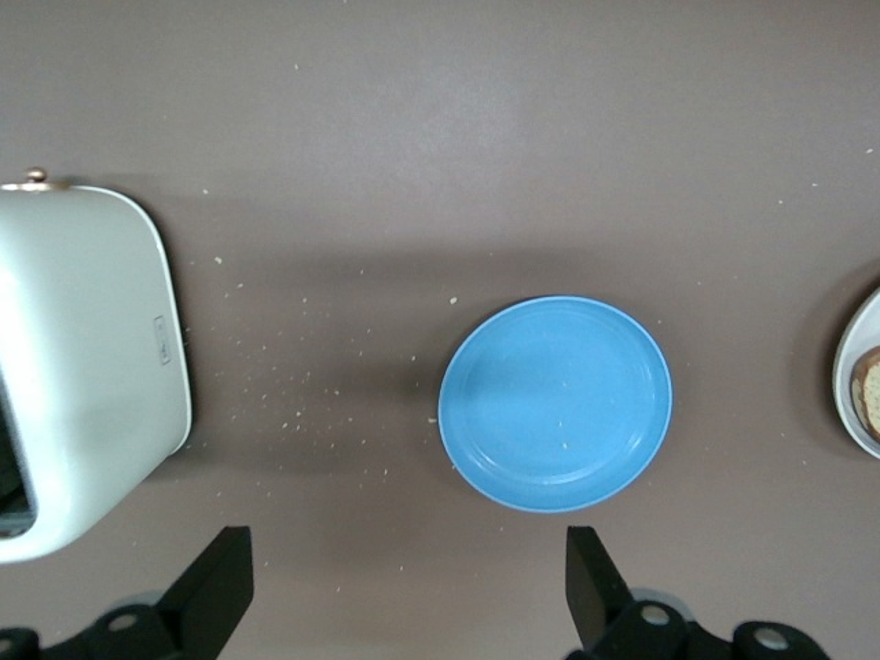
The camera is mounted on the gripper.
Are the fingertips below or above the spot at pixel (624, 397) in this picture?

below

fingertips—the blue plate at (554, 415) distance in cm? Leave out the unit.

32.7

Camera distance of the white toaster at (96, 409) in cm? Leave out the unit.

33.3

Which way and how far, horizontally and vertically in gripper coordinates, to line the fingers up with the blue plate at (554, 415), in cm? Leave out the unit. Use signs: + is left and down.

[-10.7, +3.6]

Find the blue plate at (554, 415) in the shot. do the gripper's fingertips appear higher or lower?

lower

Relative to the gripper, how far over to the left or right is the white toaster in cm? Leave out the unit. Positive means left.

+20.9

